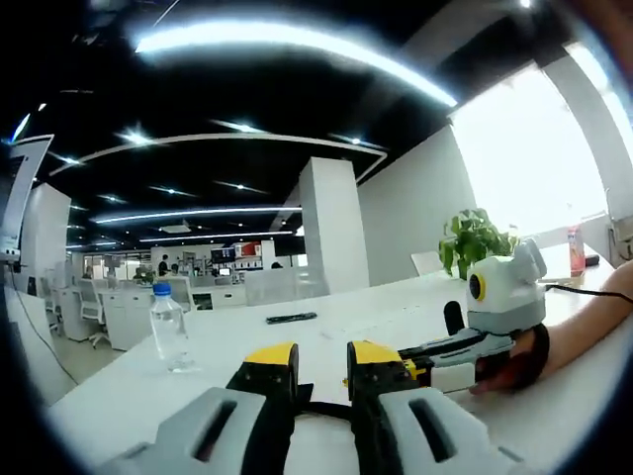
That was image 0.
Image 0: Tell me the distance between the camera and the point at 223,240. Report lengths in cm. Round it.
518 cm.
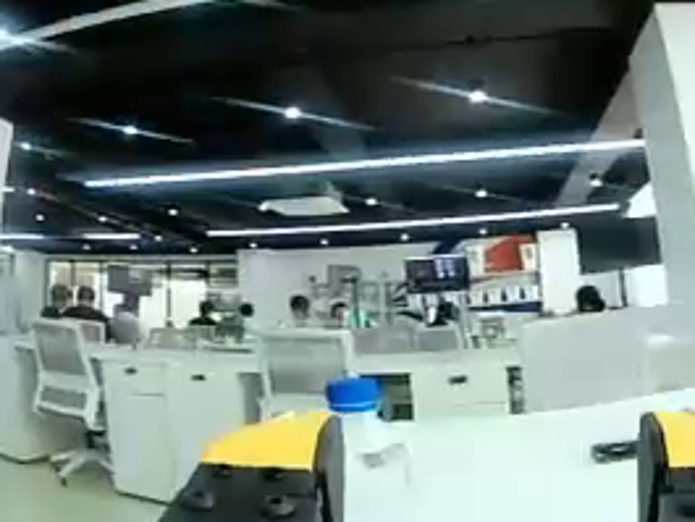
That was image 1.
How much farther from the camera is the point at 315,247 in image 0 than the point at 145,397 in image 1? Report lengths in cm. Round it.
53 cm.
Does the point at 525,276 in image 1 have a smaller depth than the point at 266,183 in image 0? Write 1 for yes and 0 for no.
0
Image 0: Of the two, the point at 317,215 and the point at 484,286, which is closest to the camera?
The point at 484,286.
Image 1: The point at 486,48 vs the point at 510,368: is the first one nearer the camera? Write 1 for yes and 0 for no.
0
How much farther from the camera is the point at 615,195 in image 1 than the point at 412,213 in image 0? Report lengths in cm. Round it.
171 cm.
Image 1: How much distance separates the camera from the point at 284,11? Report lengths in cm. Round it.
317 cm.
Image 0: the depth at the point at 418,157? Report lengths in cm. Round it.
282 cm.
